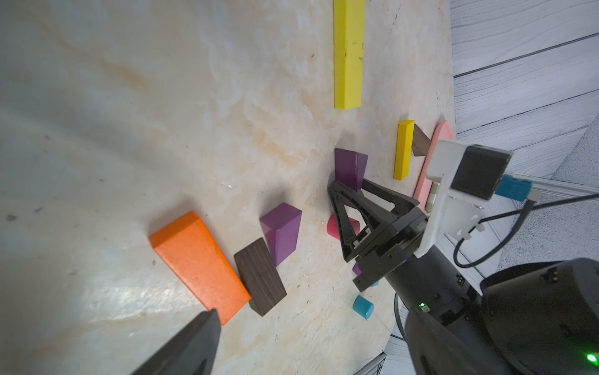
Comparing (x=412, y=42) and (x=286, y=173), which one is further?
(x=412, y=42)

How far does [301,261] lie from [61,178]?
0.200 meters

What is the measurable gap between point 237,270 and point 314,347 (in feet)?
0.740

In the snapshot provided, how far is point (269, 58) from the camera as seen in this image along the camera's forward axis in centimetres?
15.1

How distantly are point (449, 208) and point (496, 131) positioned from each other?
670 mm

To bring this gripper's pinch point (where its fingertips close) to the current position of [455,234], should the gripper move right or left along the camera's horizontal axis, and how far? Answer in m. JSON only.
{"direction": "right", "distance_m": 0.111}

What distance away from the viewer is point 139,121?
0.110 meters

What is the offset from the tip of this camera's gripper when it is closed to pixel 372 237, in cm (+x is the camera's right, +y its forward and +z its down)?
(5.7, 8.6, -1.9)

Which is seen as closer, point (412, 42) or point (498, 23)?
point (412, 42)

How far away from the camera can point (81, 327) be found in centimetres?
11.4

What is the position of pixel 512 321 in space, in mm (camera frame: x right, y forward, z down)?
(131, 133, 73)

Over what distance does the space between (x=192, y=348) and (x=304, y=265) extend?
186 mm

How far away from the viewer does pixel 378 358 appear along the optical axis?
2.297ft

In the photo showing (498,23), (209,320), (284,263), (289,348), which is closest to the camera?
(209,320)

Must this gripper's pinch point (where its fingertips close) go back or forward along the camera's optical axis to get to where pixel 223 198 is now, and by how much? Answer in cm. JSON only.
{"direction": "forward", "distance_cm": 6.0}

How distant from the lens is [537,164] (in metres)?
0.679

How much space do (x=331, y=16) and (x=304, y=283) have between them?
0.260 m

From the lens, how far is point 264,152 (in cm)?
16.9

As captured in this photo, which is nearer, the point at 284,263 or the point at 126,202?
the point at 126,202

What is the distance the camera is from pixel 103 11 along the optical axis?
0.091m

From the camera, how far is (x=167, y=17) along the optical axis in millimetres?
107

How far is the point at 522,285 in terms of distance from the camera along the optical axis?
5.47 inches

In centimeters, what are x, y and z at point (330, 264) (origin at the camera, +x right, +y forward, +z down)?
(3.3, 29.6, 8.7)

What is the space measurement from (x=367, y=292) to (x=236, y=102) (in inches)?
16.47

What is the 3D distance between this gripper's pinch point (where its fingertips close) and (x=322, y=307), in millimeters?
241

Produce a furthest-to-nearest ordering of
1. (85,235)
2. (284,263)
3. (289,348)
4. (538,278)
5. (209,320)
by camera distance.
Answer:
(289,348), (284,263), (538,278), (85,235), (209,320)

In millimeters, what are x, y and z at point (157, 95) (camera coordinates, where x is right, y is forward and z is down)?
(-80, 112, -52)
